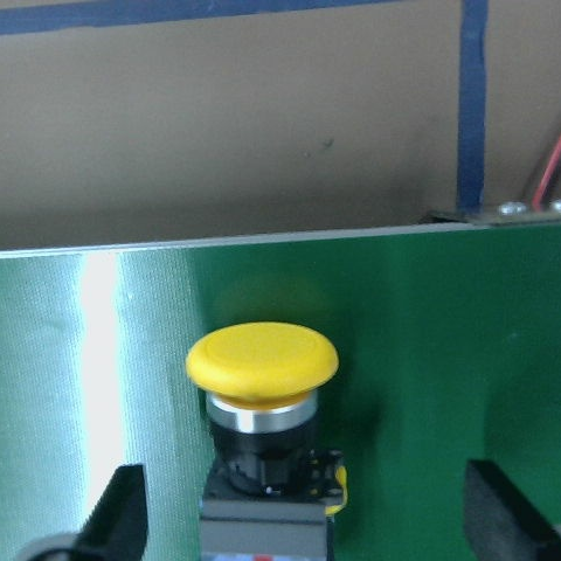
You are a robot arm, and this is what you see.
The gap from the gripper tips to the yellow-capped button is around 42 millimetres.
